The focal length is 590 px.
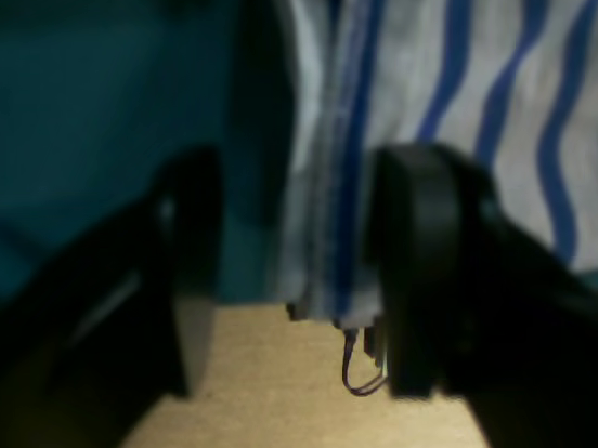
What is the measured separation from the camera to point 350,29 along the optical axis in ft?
0.357

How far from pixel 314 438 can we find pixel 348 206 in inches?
44.36

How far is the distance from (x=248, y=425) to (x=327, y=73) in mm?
1098

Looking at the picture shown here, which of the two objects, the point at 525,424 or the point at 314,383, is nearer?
the point at 525,424

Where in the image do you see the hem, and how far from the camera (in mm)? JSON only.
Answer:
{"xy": [319, 167], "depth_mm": 115}

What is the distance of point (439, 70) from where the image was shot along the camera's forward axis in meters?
0.113

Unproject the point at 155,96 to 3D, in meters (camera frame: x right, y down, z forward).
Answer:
(-0.032, -0.029, 0.134)

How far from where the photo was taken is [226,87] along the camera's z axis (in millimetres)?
136

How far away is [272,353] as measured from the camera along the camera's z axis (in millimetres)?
1081

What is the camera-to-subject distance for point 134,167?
0.454 feet

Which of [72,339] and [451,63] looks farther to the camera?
[451,63]

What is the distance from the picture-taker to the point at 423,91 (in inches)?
4.45

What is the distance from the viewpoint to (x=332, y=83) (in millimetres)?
111

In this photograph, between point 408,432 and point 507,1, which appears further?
point 408,432

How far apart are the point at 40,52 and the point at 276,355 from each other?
99.6 centimetres

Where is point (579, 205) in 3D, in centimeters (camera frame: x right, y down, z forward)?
(6.3, -0.4, 13.1)

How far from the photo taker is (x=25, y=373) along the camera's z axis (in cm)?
6.4

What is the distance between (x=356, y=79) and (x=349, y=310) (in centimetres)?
5.1
